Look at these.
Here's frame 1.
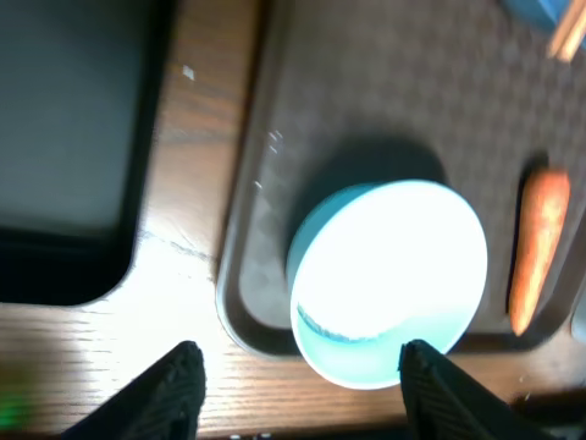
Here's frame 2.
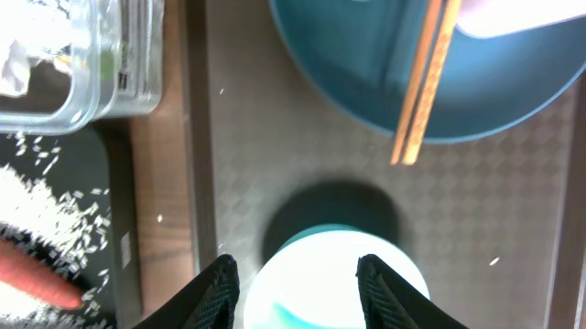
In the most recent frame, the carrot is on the left.
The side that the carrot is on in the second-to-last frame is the right.
